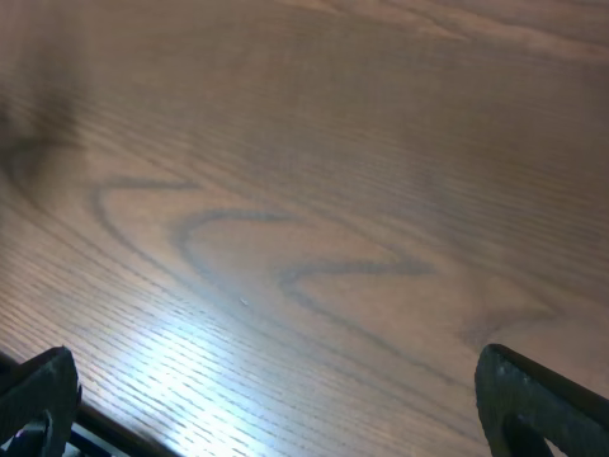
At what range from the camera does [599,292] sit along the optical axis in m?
0.28

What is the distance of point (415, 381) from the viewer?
0.953 ft

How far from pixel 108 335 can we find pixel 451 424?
0.879 feet

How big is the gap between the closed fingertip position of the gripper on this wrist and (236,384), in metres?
0.23

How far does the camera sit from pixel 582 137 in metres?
0.30

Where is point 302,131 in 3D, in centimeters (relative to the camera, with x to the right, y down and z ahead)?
(-0.2, -7.9, 33.5)

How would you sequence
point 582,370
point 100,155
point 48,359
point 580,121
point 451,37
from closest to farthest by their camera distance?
point 48,359 → point 582,370 → point 580,121 → point 451,37 → point 100,155

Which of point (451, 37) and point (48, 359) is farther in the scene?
point (451, 37)

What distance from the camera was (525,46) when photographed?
320 mm

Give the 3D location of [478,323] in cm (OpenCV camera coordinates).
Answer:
(11.8, 6.5, 29.2)

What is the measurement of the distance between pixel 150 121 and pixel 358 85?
184 mm

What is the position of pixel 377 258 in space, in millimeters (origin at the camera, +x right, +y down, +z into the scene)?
(53, 22, 309)

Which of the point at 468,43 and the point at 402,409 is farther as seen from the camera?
the point at 468,43

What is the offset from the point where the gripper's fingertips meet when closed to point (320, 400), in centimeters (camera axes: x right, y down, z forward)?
(1.9, 8.9, 20.2)

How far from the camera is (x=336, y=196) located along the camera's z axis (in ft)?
1.05

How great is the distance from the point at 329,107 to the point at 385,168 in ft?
0.22

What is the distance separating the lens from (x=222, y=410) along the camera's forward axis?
306mm

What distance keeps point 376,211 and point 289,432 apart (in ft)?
0.57

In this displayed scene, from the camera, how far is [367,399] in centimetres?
29.3

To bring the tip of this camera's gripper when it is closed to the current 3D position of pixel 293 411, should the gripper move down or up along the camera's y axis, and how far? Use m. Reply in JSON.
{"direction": "down", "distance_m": 0.098}

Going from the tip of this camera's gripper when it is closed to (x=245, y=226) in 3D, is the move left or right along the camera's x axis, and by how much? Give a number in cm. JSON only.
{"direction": "left", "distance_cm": 4.0}

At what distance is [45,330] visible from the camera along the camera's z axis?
339 millimetres

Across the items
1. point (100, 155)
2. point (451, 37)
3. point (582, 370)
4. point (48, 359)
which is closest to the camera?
point (48, 359)

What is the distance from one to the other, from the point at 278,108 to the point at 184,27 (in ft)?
0.42

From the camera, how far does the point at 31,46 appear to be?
0.39 m

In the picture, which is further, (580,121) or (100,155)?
(100,155)

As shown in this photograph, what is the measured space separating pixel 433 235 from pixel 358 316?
0.08m
